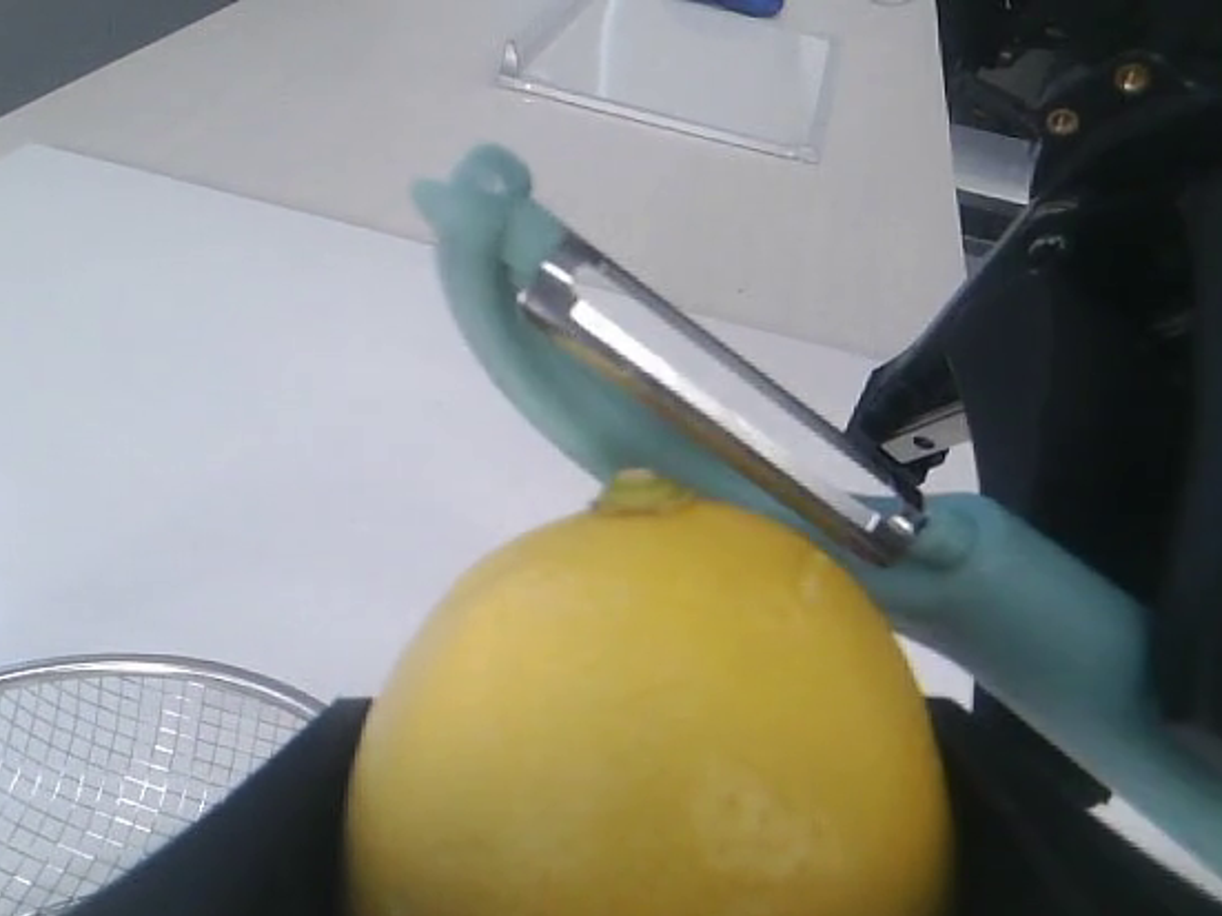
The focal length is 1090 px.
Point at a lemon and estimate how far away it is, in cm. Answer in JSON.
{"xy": [648, 830], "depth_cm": 8.1}
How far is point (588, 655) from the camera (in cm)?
8.9
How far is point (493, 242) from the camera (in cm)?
12.4
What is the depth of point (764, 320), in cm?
74.0
